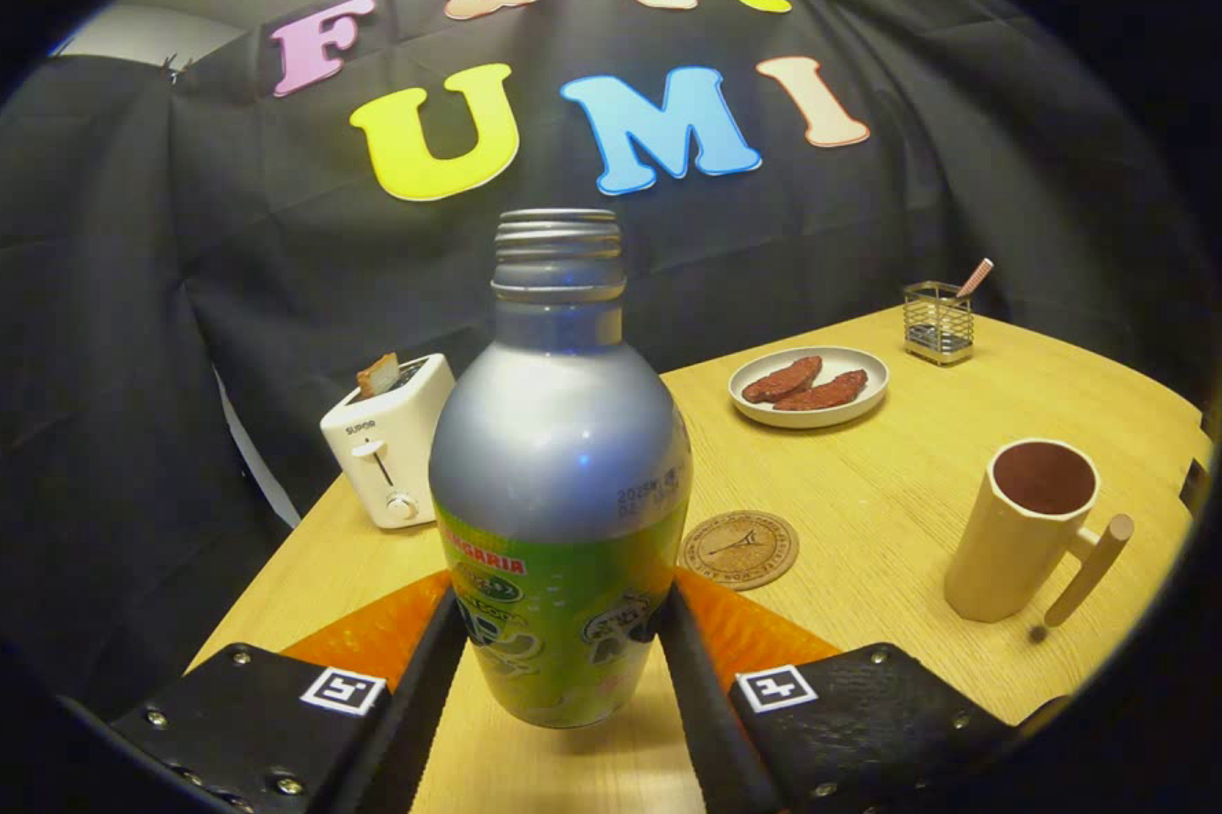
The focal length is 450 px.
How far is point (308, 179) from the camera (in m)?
0.632
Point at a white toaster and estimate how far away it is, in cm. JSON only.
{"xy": [389, 459], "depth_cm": 40.3}
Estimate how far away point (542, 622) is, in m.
0.098
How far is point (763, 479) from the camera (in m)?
0.366
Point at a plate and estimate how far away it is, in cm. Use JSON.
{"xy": [808, 388], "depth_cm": 48.7}
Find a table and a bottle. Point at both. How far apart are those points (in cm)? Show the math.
Table: pixel (907, 503), depth ≈ 26.5 cm
Bottle: pixel (561, 487), depth ≈ 8.4 cm
Offset across the image ≈ 27.6 cm
Depth offset = 26.5 - 8.4 = 18.1 cm
Straight-line distance = sqrt(offset across the image^2 + depth offset^2) = sqrt(27.6^2 + 18.1^2) = 33.0 cm
